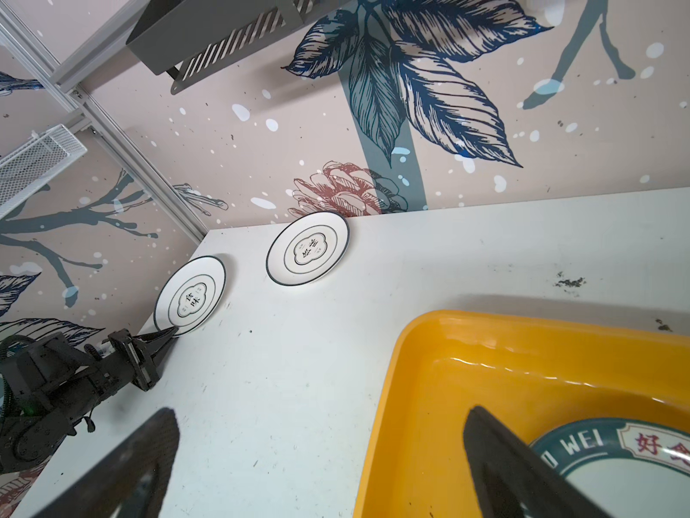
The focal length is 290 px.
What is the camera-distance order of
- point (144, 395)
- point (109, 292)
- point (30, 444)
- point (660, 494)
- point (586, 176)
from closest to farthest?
point (660, 494) < point (30, 444) < point (586, 176) < point (144, 395) < point (109, 292)

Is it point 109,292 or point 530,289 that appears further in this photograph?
point 109,292

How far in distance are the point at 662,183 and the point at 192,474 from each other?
0.72m

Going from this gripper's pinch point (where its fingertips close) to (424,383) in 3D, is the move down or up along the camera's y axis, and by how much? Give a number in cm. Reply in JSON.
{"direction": "down", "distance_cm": 8.3}

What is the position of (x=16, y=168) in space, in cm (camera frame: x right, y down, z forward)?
(-58.0, -14.9, 45.9)

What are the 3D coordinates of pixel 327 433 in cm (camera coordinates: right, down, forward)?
(-2.2, 19.8, 35.4)

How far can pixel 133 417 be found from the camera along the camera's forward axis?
1.554ft

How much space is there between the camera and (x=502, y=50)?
35.9 centimetres

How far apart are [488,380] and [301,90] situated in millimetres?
455

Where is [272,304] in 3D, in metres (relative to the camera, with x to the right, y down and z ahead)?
(-0.135, 0.078, 0.523)

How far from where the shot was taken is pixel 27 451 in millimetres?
327

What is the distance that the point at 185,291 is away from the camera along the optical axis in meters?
0.65

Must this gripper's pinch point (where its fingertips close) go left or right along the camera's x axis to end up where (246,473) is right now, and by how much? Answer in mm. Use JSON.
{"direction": "left", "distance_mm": 118}

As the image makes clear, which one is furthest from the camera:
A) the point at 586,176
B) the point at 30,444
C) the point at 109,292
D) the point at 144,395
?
the point at 109,292

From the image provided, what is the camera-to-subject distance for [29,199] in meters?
0.51

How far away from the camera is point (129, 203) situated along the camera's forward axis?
2.175 feet

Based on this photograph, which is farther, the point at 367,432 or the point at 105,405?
the point at 105,405

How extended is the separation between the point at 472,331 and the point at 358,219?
0.32m

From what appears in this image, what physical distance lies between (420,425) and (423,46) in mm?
423

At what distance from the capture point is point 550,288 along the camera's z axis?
372mm

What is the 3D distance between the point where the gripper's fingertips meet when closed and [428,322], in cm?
24.7

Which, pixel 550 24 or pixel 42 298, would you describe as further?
pixel 42 298

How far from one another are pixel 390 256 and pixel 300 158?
0.810ft

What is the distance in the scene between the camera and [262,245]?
652mm

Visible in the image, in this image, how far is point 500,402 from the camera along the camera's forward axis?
12.32 inches

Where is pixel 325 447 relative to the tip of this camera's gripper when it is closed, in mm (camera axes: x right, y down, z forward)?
(-17, 159, 251)

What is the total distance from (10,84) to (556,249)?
36.99 inches
